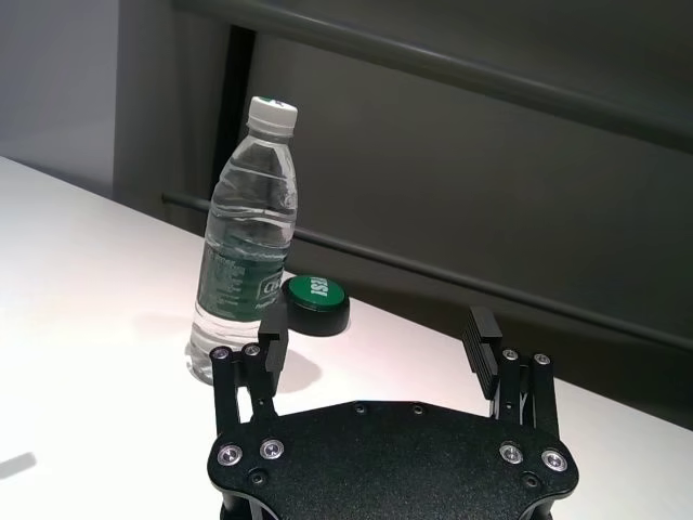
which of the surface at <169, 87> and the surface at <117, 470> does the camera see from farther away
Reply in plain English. The surface at <169, 87>, it's more distant.
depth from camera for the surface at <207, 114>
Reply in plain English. About 36 in.
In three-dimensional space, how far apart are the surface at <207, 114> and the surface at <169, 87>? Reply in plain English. About 7 in apart.
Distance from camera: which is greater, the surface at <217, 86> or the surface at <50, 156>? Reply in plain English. My answer is the surface at <217, 86>.
